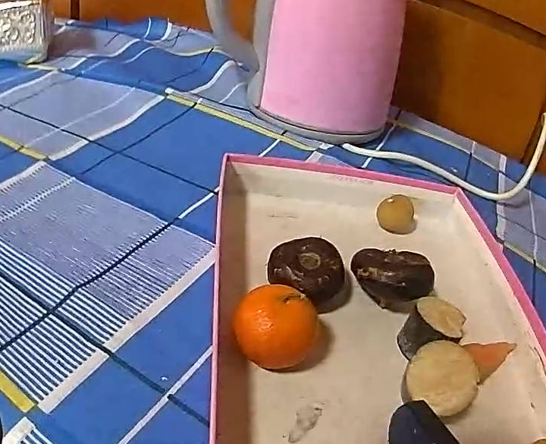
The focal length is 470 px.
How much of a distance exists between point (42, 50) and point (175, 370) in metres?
0.524

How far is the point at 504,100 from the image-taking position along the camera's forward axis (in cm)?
51.7

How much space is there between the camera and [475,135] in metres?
0.553

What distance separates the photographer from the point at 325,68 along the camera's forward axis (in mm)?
399

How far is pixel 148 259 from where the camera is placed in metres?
0.269

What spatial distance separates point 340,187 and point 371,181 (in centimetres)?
2.5

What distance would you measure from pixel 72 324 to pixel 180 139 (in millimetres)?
223

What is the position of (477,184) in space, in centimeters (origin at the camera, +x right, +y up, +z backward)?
(20.8, 4.0, -44.1)

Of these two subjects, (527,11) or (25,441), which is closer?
(25,441)

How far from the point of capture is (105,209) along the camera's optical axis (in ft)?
1.002

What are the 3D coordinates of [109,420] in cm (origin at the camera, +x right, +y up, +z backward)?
(-6.8, -8.5, -17.7)

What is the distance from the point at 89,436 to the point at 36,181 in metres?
0.220

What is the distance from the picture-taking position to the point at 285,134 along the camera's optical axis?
1.405ft

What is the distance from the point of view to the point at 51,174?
13.06 inches

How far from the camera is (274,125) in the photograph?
438 mm

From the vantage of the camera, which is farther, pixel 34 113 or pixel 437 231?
pixel 34 113

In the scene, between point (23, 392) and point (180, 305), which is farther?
point (180, 305)

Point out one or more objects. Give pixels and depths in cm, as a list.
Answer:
- pink electric kettle [318,10]: 37.2 cm
- orange mandarin [276,326]: 20.1 cm
- small yellow fruit [395,215]: 32.7 cm
